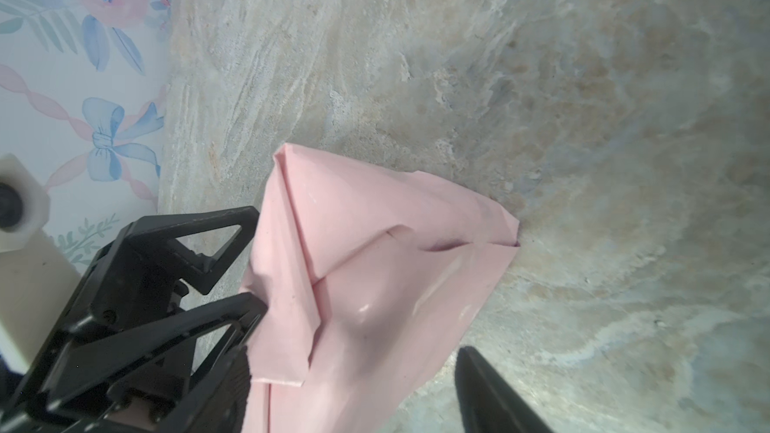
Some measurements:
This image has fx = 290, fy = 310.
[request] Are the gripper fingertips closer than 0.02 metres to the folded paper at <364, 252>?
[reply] No.
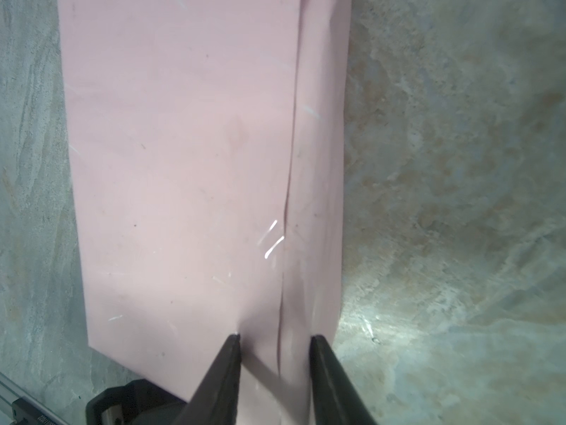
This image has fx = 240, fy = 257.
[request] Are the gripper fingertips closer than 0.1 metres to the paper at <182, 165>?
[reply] Yes.
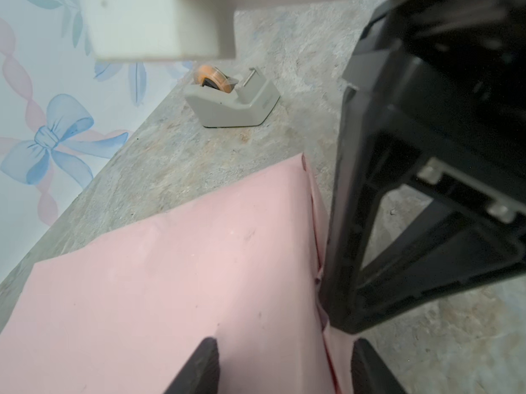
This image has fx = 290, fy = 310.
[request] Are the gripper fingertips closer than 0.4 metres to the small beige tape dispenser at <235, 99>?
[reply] Yes.
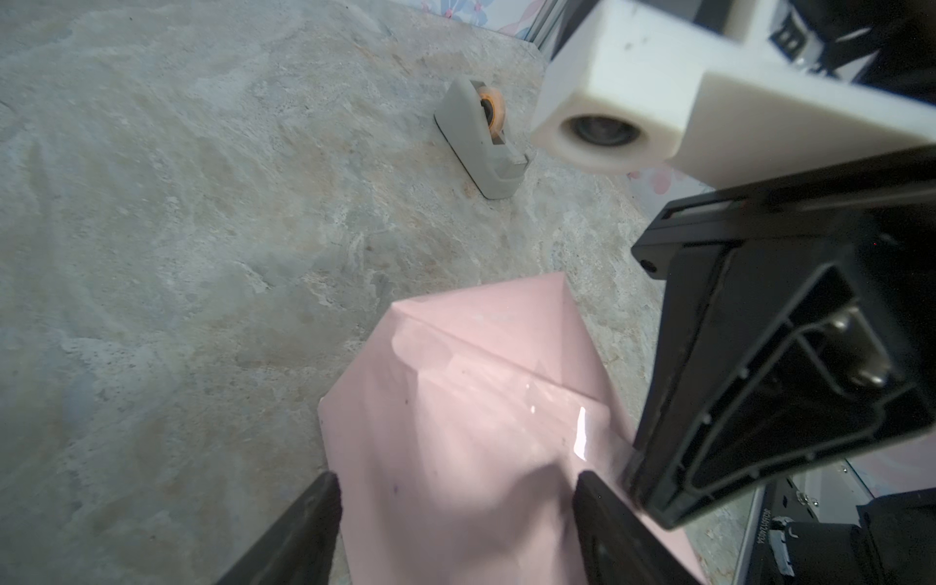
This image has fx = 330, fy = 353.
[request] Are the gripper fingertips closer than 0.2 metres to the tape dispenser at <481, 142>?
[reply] No.
